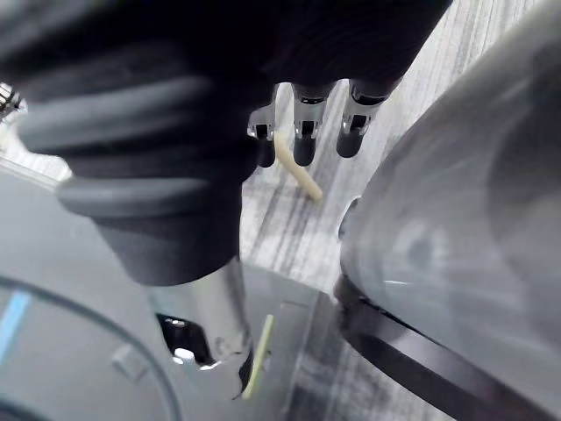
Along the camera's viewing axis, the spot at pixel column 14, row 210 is 13.2 cm out.
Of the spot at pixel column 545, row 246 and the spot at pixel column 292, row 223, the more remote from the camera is the spot at pixel column 292, row 223.
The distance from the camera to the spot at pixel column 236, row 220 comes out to 6.0 cm.
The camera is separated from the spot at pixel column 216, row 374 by 7.2 cm.
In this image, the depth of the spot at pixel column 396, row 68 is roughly 7.1 cm.
